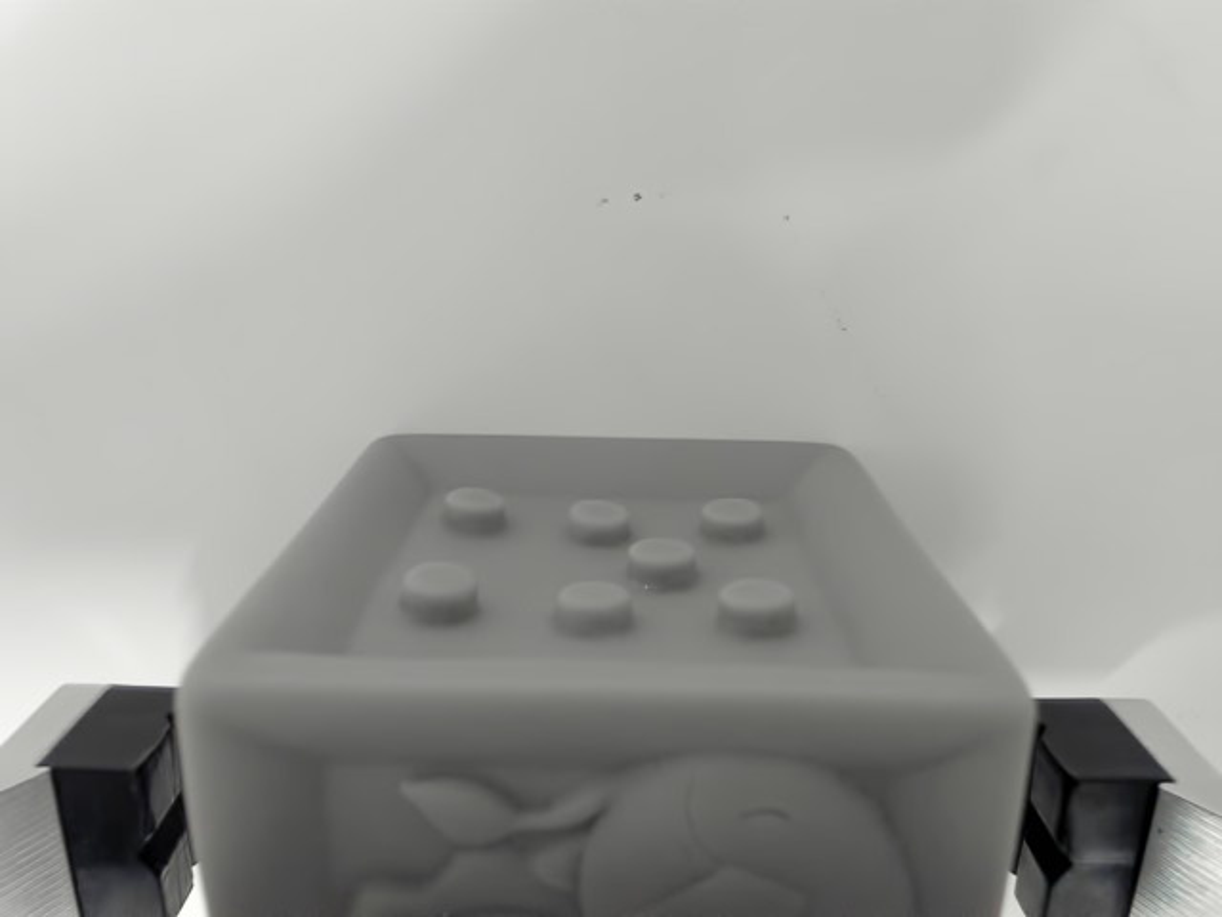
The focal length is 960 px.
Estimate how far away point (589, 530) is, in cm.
8.8
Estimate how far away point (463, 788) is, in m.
0.065
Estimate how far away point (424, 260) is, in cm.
10.1
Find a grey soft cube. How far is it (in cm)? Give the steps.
Location: (545, 677)
Opposite edges: (186, 676), (1018, 676)
Apparent span = 1018 - 186 = 832 px
True span: about 5.4 cm
Depth = focal length * true span / apparent span = 960 * 5.4 / 832 = 6.2 cm
